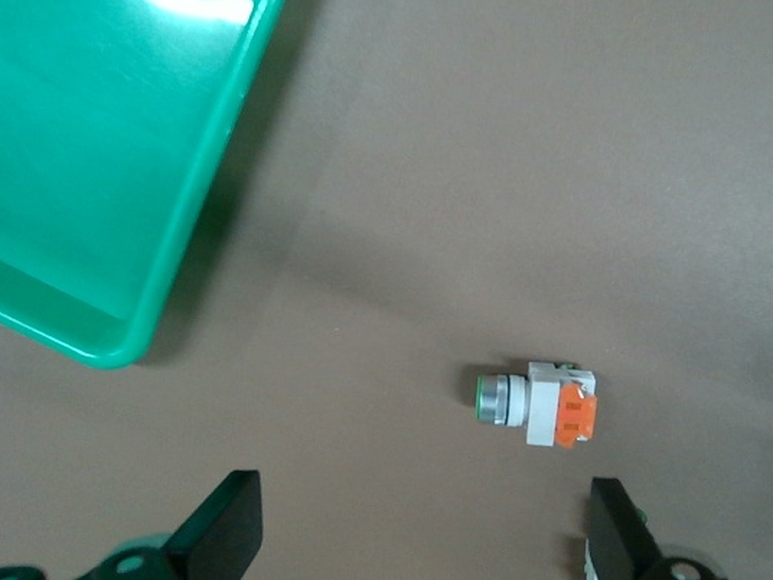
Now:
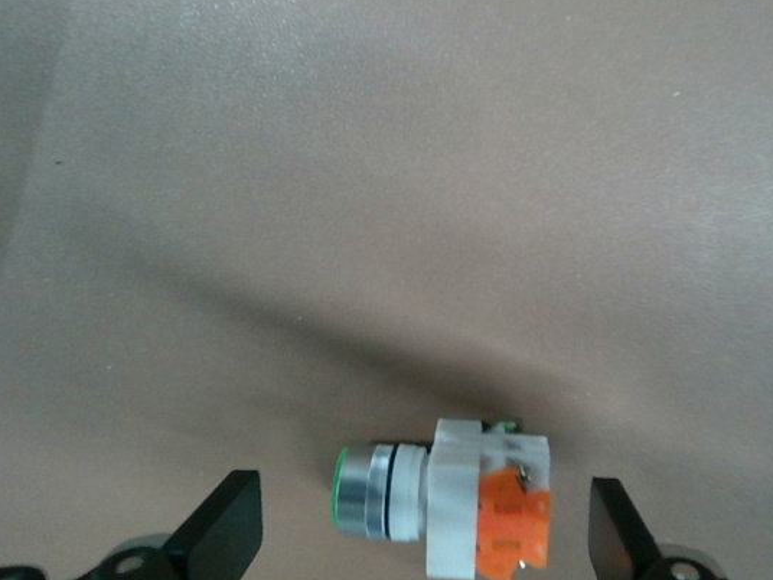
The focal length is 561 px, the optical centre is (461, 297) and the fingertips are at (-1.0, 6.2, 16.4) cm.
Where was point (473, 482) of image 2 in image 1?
[556, 392]
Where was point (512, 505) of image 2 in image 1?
[576, 404]
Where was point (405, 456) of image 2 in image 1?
[516, 381]
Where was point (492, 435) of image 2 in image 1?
[561, 370]
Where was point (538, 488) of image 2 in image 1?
[590, 395]
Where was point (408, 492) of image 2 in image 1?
[519, 400]
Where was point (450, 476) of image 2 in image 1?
[543, 389]
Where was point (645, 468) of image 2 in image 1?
[644, 392]
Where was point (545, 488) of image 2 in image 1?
[593, 395]
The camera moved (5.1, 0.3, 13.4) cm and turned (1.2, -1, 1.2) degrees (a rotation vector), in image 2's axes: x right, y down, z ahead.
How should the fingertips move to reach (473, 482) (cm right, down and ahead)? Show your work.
Match in image 1: (556, 392)
Lens distortion: small
Corrected for the turn = (556, 392) rotated by (-1.2, 1, -1.2) degrees = (569, 402)
Shift in x = 569 - 473 = 96 px
Pixels from centre = 569 - 461 = 108 px
Depth = (focal length * move right - pixels from centre * move ahead) / shift = (561 * 5.1 - 108 * 13.4) / 96 = (2861.1 - 1447.2) / 96 = 1413.9 / 96 = 14.7 cm
Right of the camera = (x - centre x) * depth / focal length = (473 - 461) * 14.7 / 561 = 0.3 cm
Down from the camera = (y - centre y) * depth / focal length = (482 - 297) * 14.7 / 561 = 4.8 cm
From the fingertips = (right, down, depth) - fingertips = (0.3, 4.8, 14.7) - (-1.0, 6.2, 16.4) = (1.3, -1.4, -1.7) cm
Between the fingers? maybe
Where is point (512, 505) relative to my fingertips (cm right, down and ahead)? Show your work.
Match in image 1: (576, 404)
Lens distortion: small
Corrected for the turn = (576, 404) rotated by (-1.2, 1, -1.2) degrees = (589, 414)
Shift in y = 414 - 505 = -91 px
Pixels from centre = 414 - 297 = 117 px
Depth = (focal length * move down - pixels from centre * move ahead) / shift = (561 * 0.3 - 117 * 13.4) / (-91) = (168.3 - 1567.8) / (-91) = -1399.5 / (-91) = 15.4 cm
Right of the camera = (x - centre x) * depth / focal length = (512 - 461) * 15.4 / 561 = 1.4 cm
Down from the camera = (y - centre y) * depth / focal length = (505 - 297) * 15.4 / 561 = 5.7 cm
From the fingertips = (right, down, depth) - fingertips = (1.4, 5.7, 15.4) - (-1.0, 6.2, 16.4) = (2.4, -0.5, -1.0) cm
Between the fingers? maybe
